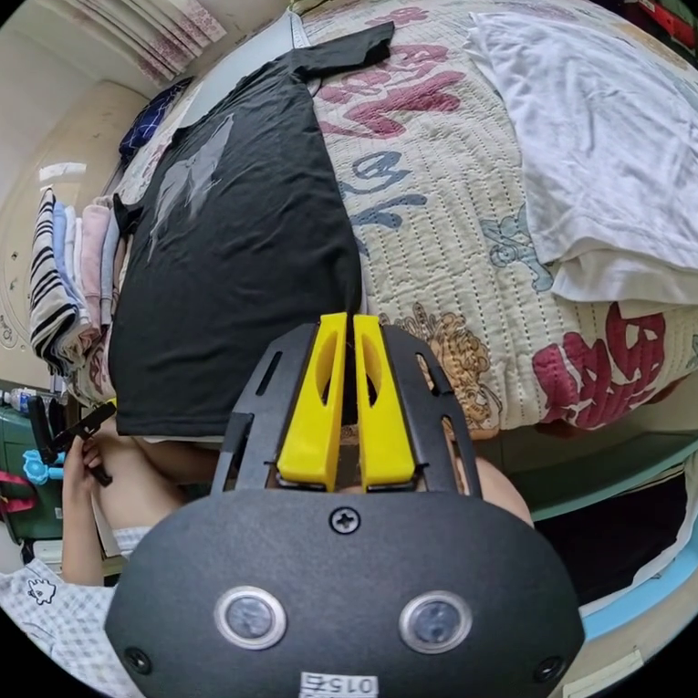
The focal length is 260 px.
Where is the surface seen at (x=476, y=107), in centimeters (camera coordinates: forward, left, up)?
(23.5, -18.7, 34.0)

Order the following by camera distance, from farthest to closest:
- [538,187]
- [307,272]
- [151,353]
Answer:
[151,353] → [307,272] → [538,187]

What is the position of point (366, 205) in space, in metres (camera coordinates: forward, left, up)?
(0.293, -0.023, 0.181)

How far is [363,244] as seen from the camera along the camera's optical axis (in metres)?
0.288

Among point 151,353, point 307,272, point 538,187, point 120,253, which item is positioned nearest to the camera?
point 538,187

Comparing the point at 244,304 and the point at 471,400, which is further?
the point at 244,304

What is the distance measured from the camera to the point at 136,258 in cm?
54.7

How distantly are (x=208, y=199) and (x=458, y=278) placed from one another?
1.598 feet

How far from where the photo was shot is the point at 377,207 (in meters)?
0.286

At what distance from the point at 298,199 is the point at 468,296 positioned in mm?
265

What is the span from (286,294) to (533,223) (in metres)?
0.297

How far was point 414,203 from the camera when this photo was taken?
0.874 ft

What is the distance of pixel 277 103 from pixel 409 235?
0.470 meters

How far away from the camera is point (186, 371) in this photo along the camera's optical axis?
1.190ft

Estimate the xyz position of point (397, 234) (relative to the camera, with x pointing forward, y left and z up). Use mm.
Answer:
(272, -56, 130)

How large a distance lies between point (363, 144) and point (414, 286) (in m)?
0.253

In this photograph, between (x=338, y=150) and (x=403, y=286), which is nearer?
(x=403, y=286)

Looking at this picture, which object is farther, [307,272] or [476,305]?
[307,272]

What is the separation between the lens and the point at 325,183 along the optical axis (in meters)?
0.314

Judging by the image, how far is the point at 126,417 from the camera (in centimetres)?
45.3

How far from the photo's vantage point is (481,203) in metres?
0.234

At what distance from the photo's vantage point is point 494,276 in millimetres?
227

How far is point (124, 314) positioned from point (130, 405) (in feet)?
0.834
